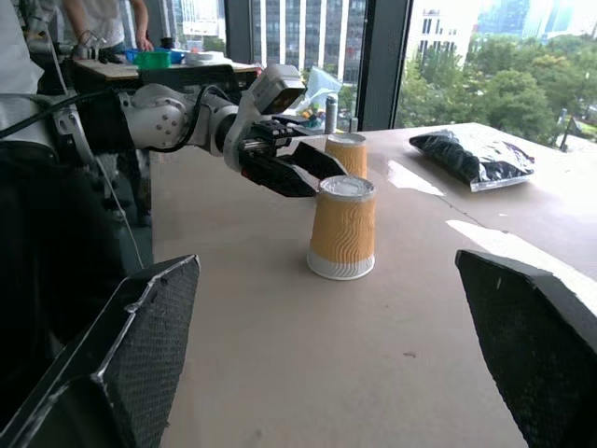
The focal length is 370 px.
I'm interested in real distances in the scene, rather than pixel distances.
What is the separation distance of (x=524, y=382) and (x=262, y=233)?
35.3 centimetres

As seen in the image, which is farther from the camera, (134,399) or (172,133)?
(172,133)

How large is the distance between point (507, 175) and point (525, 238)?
134 mm

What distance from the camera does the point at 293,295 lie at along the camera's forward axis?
331mm

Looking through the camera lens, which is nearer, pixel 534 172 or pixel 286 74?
pixel 286 74

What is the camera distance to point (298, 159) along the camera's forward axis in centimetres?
40.7

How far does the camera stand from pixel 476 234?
0.428 meters

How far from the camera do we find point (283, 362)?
0.872 ft

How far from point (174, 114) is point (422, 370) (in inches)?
13.01

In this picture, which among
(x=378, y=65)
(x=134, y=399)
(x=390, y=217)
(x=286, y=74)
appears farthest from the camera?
(x=378, y=65)

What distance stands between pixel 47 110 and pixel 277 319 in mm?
280

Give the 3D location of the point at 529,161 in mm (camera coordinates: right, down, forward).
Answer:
(362, -95, 553)

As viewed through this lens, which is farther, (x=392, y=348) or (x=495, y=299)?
(x=392, y=348)

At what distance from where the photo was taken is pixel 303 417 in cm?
23.0

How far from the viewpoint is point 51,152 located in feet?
1.140

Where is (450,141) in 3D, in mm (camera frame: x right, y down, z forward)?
(259, -136, 600)

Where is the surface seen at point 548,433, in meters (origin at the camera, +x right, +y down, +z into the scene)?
(0.047, 0.038, 0.066)

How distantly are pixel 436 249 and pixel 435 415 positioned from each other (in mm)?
201

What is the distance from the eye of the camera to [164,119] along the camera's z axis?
0.380 m

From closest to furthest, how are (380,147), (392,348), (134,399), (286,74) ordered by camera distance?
(134,399) < (392,348) < (286,74) < (380,147)

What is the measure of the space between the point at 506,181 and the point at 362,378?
403 mm

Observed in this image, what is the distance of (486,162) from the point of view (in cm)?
52.4

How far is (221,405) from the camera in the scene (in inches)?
9.28
